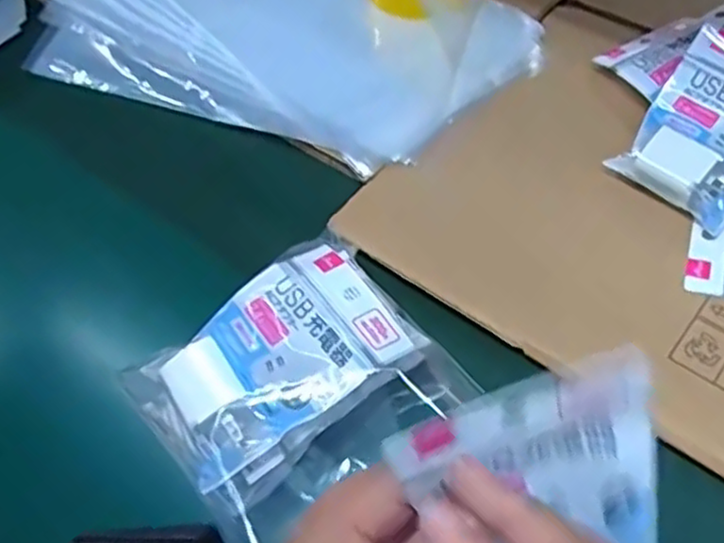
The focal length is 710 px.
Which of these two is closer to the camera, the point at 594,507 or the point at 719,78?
the point at 594,507

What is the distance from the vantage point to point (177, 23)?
2.135ft

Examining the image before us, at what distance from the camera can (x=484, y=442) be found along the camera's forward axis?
25.1 cm

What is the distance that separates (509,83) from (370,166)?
13.8 centimetres

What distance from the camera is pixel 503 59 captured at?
0.570 m

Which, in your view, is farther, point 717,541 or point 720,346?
point 720,346

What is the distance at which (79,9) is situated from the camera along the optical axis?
693 millimetres

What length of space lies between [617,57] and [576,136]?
80 millimetres

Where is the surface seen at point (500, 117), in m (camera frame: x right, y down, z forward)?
(0.105, -0.116, 0.531)

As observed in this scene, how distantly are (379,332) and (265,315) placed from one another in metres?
0.071

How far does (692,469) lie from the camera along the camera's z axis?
0.372m

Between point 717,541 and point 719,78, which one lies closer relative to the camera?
point 717,541

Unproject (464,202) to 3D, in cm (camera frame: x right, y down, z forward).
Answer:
(7.2, -4.8, 49.1)

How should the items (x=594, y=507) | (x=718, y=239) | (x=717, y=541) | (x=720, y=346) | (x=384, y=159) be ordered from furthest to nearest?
1. (x=384, y=159)
2. (x=718, y=239)
3. (x=720, y=346)
4. (x=717, y=541)
5. (x=594, y=507)

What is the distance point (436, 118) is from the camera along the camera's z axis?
531 millimetres

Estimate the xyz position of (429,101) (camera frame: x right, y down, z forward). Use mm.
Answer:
(52, -129, 540)

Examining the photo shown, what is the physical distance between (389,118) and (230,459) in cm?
28.6

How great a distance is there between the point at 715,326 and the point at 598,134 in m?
0.176

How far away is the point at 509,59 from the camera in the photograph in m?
0.572

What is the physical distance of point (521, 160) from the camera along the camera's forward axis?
50.8cm

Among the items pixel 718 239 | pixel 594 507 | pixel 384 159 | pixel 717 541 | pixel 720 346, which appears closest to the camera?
pixel 594 507

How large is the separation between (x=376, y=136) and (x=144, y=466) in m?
0.410

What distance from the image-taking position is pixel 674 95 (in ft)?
1.632
